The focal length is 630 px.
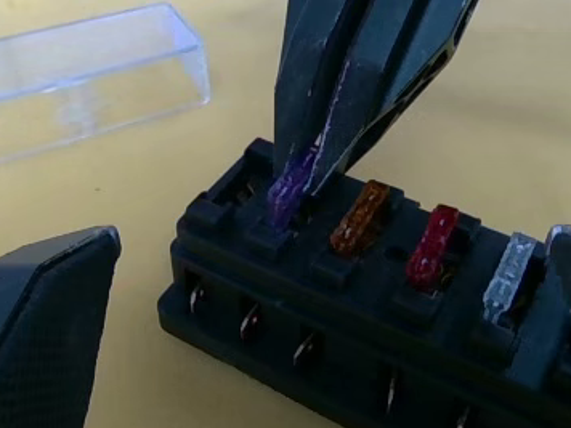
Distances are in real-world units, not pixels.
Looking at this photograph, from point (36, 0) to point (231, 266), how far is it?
0.191 metres

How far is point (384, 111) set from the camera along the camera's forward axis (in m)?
0.126

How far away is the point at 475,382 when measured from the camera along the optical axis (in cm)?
12.4

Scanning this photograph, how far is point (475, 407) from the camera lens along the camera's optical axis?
12.7cm

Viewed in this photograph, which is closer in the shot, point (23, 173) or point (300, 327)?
point (300, 327)

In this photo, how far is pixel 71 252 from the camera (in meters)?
0.085

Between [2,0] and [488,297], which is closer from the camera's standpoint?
[488,297]

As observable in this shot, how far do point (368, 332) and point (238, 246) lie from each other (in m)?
0.034

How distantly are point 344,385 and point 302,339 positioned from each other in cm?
1.4

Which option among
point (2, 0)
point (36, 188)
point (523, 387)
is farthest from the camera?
point (2, 0)

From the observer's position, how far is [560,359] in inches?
4.67

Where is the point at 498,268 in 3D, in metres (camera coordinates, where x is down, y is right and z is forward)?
(0.011, 0.043, 0.130)

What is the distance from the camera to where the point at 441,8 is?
0.395ft

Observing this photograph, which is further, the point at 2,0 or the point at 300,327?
the point at 2,0

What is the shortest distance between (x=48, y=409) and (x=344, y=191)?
0.089m

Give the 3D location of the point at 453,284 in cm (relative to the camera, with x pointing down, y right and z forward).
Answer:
(1.5, 3.5, 13.4)

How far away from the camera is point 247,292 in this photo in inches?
5.59

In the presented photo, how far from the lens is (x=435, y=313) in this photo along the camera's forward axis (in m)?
0.127

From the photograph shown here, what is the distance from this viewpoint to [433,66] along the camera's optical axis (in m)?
0.130

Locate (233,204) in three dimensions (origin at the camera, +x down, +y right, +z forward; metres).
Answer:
(-0.002, -0.012, 0.149)

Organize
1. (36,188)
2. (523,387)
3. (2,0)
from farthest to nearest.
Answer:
1. (2,0)
2. (36,188)
3. (523,387)
